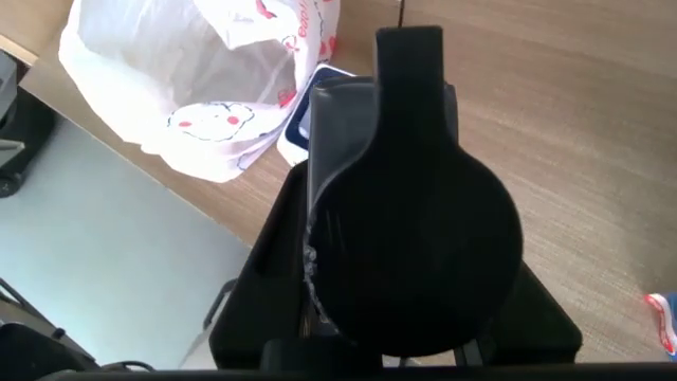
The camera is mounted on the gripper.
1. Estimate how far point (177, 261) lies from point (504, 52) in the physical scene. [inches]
Approximately 54.6 in.
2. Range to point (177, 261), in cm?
Approximately 139.6 cm.
